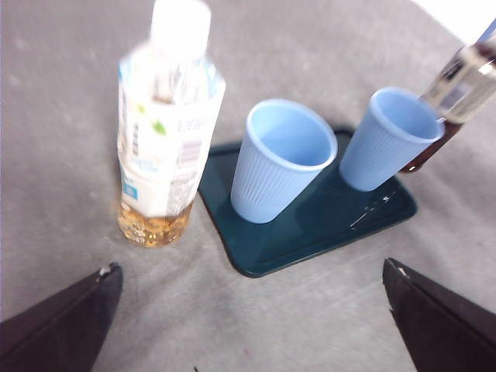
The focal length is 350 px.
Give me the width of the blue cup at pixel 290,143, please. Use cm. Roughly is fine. 7 cm.
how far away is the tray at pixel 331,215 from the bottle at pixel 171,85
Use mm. 258 mm.
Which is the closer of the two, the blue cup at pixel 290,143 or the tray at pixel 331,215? The blue cup.
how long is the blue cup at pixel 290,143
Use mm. 116 mm.
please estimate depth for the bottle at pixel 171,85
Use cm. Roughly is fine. 21 cm.
